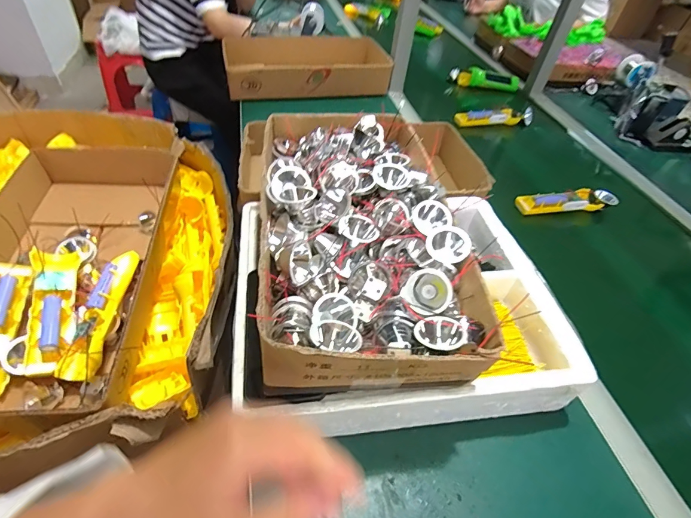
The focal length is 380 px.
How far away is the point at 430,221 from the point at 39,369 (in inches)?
18.20

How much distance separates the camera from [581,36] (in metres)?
1.282

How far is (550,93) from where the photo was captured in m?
1.125

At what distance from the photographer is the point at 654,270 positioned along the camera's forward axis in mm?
1074

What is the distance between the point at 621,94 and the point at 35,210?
140.7 cm

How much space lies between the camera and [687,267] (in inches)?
39.66

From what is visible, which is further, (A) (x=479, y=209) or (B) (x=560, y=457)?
(A) (x=479, y=209)

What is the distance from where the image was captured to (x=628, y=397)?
1.054 meters

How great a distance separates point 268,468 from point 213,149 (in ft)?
5.363

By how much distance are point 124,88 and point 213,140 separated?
0.673m

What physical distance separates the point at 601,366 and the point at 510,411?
0.909 meters

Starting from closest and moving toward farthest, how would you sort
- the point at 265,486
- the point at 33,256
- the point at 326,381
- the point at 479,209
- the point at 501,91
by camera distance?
the point at 265,486 → the point at 326,381 → the point at 33,256 → the point at 479,209 → the point at 501,91

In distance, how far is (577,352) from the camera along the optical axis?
16.80 inches

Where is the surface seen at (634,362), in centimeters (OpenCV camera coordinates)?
(80.6, 29.0, 106.2)

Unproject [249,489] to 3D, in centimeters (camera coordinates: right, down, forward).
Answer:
(-4.8, 11.6, 19.0)

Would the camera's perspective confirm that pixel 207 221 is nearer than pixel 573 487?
No

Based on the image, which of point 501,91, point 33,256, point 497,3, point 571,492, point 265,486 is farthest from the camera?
point 497,3

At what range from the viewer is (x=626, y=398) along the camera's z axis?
105.6 cm

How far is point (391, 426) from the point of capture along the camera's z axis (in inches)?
16.55

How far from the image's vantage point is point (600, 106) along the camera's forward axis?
110.6cm

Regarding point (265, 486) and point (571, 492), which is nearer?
point (265, 486)

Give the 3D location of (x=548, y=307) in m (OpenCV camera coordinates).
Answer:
(0.250, 0.060, 0.469)

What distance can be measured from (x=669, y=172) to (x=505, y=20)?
734mm
